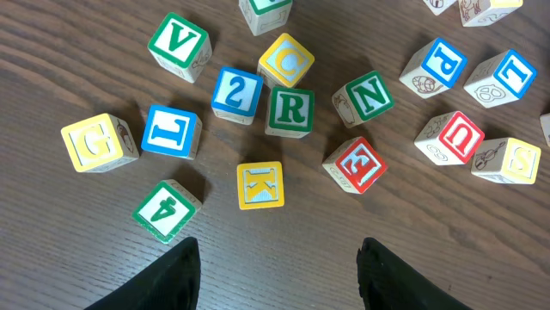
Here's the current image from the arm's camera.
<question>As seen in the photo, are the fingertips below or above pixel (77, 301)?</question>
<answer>Above</answer>
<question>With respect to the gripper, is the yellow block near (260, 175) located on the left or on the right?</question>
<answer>Left</answer>
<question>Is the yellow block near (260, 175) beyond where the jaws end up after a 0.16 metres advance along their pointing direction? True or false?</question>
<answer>False</answer>
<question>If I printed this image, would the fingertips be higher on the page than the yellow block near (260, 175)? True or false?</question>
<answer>False</answer>
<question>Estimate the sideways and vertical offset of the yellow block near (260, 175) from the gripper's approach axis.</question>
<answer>0.010 metres left, then 0.021 metres down</answer>
